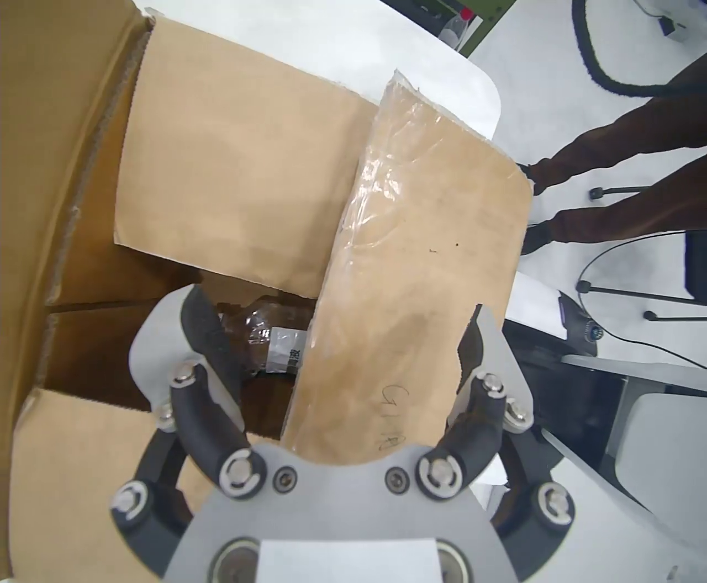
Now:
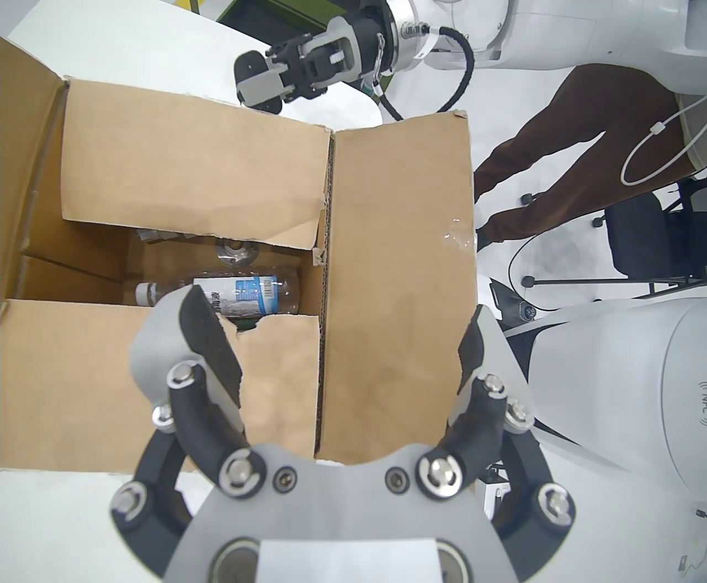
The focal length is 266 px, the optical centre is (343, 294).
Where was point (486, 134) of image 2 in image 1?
[561, 112]
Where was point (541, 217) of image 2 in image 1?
[625, 223]
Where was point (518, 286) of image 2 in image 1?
[572, 290]
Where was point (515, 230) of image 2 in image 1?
[582, 231]
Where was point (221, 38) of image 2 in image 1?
out of view
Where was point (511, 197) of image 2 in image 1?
[579, 190]
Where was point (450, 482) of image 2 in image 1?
on the gripper
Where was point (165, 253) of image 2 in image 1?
[232, 280]
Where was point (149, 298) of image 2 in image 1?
hidden
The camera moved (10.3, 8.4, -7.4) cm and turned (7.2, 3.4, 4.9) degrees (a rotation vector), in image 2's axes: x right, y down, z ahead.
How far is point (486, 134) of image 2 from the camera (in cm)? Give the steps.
In image 1: (561, 112)
Lens distortion: too large to triangulate
Estimated depth ≈ 132.7 cm
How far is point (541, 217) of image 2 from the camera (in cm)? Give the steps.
In image 1: (625, 223)
Lens distortion: too large to triangulate
Estimated depth ≈ 90.4 cm
